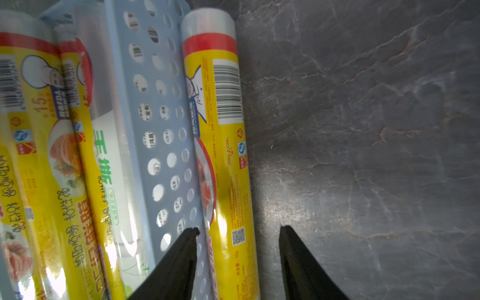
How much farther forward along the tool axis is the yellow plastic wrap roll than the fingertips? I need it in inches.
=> Approximately 1.5 inches.
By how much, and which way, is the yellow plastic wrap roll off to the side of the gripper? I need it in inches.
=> Left by 0.4 inches.
